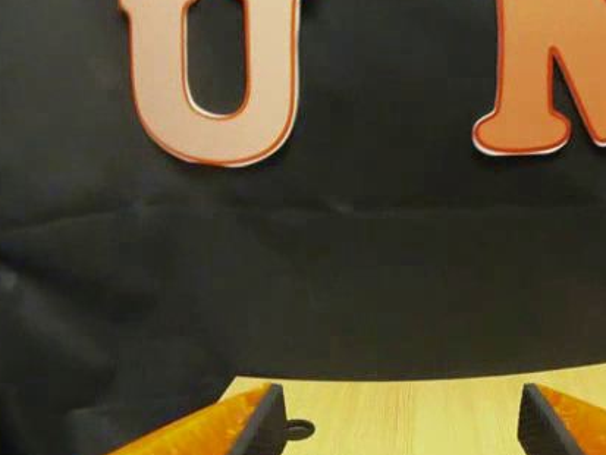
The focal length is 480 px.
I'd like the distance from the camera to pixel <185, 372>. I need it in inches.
30.1
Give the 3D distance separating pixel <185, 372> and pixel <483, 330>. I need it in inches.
19.5
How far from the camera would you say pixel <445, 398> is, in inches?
25.9
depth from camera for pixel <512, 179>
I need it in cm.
53.7
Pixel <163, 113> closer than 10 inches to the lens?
no
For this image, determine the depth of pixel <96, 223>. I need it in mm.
668
